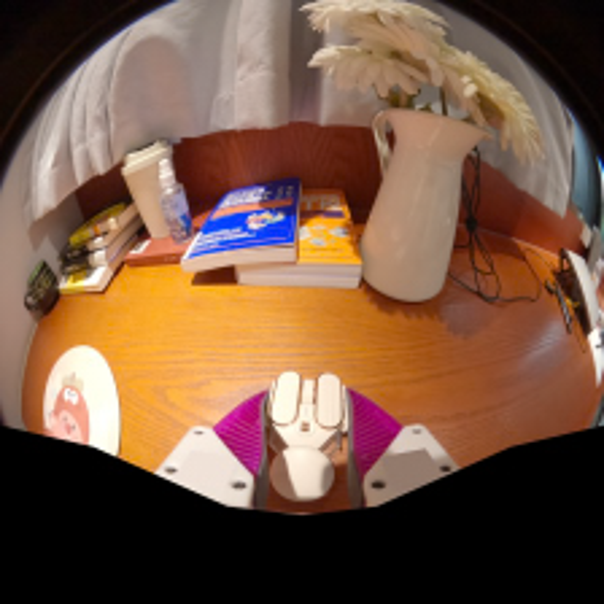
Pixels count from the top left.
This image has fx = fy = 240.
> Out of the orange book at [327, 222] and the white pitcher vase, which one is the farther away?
the orange book
